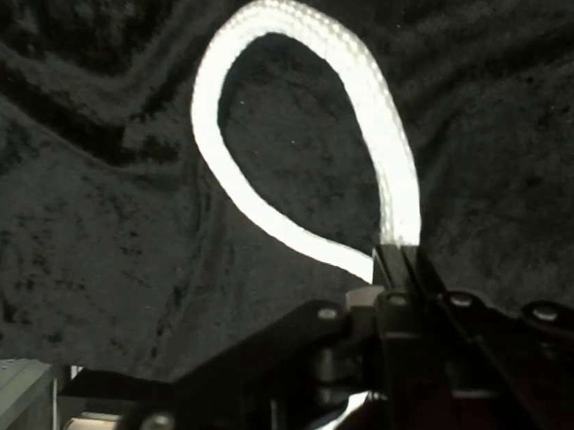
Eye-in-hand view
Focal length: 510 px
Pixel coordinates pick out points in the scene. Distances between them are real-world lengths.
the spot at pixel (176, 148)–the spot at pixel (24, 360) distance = 120.1 centimetres
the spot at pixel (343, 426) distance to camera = 8.9 centimetres
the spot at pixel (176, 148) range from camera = 30.1 centimetres
